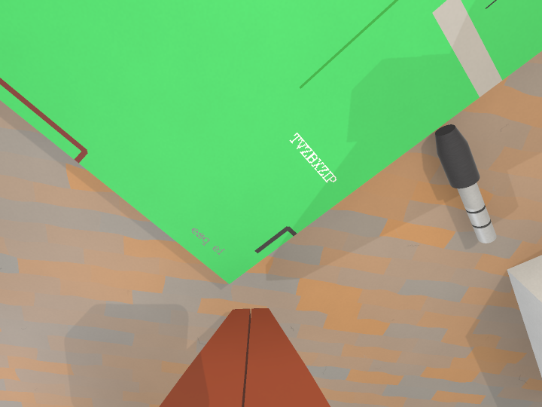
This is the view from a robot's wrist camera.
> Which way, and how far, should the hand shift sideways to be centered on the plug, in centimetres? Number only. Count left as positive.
-7.4
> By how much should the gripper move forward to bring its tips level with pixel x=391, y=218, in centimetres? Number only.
1.1
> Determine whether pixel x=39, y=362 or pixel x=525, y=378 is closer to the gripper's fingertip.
pixel x=39, y=362
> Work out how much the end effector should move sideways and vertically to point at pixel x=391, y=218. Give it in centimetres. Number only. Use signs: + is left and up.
(-5.5, 3.9)
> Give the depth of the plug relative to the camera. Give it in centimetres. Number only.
11.0
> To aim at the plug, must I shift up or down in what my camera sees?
up
